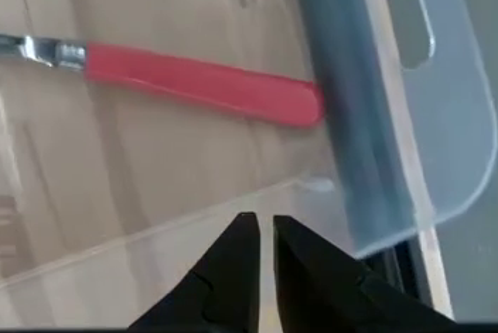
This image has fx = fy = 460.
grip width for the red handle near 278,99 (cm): 1.7
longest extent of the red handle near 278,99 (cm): 9.7
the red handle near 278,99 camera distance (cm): 18.9
